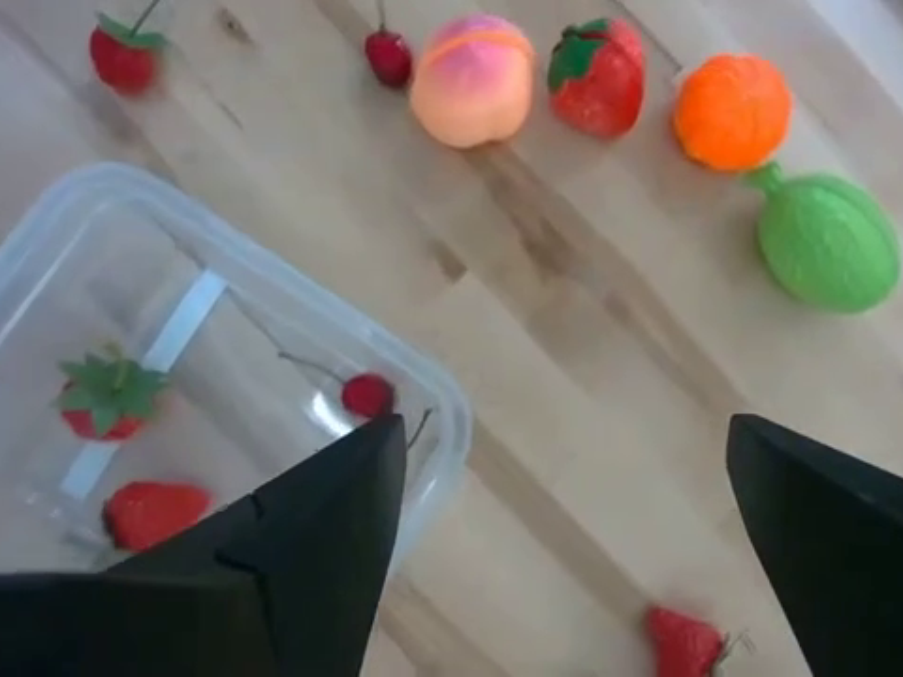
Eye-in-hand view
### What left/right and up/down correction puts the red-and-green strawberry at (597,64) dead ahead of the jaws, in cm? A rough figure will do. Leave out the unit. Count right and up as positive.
2, 7

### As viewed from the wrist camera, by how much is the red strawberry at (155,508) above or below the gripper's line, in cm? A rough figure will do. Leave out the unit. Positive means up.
-10

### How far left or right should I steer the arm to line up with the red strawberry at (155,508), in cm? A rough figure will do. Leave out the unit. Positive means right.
-16

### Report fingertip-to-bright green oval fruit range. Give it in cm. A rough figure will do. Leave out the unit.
21

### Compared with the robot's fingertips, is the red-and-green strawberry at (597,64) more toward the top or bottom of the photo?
top

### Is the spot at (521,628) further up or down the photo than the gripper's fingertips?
down

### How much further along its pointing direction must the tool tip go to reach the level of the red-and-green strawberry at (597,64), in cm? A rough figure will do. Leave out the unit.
18

